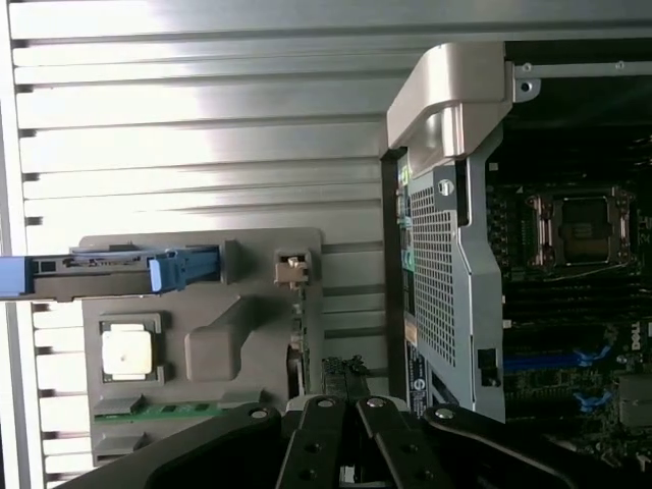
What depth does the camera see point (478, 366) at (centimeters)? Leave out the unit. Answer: 20.8
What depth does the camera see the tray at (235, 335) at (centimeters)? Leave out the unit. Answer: 23.2
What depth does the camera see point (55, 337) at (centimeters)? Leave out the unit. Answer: 36.9
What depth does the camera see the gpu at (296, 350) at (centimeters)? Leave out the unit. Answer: 30.5
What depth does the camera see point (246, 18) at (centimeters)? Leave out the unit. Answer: 36.3
